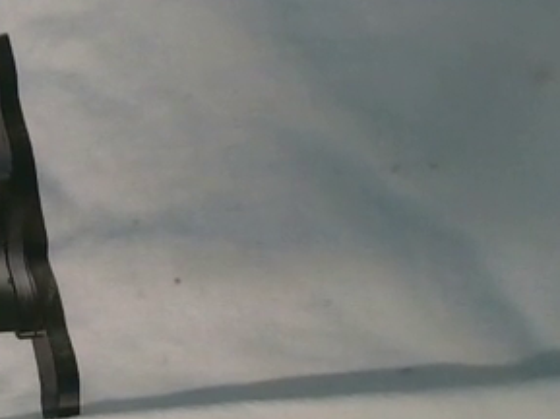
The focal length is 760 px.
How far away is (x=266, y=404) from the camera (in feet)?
0.555

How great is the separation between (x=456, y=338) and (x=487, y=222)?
2.4 cm

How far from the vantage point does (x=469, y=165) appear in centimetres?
16.2

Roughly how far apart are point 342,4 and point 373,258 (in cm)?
5.6

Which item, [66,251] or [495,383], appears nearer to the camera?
[495,383]

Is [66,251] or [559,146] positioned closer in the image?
[559,146]

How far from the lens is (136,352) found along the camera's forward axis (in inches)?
7.01

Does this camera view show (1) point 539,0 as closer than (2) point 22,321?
Yes

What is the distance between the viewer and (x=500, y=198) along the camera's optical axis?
160mm

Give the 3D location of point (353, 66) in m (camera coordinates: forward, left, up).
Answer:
(0.170, -0.015, 0.031)

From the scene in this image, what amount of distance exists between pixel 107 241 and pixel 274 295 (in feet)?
0.143

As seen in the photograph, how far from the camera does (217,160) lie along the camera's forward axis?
0.578 feet

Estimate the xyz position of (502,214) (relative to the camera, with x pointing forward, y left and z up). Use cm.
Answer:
(16.0, -4.4, -0.1)

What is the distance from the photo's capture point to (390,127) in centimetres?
16.7

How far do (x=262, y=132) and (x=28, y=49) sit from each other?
2.69 inches

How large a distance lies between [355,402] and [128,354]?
0.054 m

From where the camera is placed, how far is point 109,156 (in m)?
0.183

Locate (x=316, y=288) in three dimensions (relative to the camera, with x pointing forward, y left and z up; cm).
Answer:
(16.8, -0.8, -1.7)

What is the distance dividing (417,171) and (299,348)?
1.78 inches

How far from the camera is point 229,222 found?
0.174 meters

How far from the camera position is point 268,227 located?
0.564ft
